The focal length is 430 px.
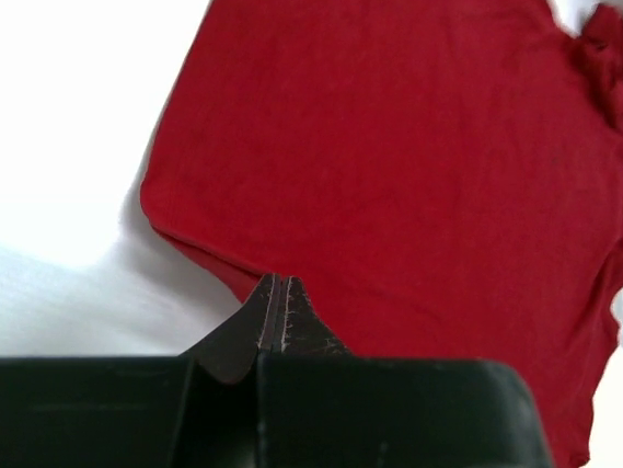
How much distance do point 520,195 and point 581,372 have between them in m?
0.271

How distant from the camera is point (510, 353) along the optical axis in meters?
0.447

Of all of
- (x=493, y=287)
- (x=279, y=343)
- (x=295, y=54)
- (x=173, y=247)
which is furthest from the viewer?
(x=493, y=287)

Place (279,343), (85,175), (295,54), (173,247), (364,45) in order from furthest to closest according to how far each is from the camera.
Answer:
(364,45), (295,54), (173,247), (85,175), (279,343)

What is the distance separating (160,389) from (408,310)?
1.078 feet

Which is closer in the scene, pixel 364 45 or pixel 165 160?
pixel 165 160

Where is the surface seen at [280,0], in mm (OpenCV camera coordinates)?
(-19, -145, 267)

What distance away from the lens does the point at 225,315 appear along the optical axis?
0.247 meters

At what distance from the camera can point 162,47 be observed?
223mm

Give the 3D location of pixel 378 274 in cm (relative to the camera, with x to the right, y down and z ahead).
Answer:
(5.0, 3.0, 32.4)

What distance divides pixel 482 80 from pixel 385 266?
0.684 ft

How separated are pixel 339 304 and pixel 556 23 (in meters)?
0.415

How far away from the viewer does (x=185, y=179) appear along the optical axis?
0.230m

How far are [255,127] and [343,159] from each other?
0.233 ft

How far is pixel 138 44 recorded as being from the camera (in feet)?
0.707

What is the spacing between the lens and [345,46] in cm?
29.9

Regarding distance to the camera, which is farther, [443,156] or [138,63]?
[443,156]

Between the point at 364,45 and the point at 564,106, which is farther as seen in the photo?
the point at 564,106

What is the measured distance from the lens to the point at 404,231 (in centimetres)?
34.2

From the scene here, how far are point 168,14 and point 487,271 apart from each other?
0.346 meters

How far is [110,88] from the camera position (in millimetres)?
208

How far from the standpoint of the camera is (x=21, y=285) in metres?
0.186

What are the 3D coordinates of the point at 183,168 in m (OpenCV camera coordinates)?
(-0.069, -0.035, 0.230)
